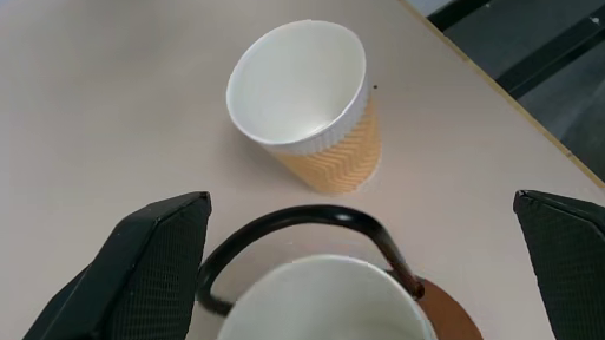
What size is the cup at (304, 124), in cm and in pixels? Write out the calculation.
True size: about 9.5 cm
Endpoints: (286, 25), (316, 189)
Apparent size = sqrt((316 - 286)^2 + (189 - 25)^2) = 167 px
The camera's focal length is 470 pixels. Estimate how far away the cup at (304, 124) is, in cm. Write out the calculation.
Depth = focal length * true size / apparent size = 470 * 9.5 / 167 = 26.7 cm
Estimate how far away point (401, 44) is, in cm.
31.4
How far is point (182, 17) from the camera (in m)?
0.401
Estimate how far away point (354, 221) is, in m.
0.147
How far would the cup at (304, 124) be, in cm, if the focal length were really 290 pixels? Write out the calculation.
Depth = focal length * true size / apparent size = 290 * 9.5 / 167 = 16.5 cm
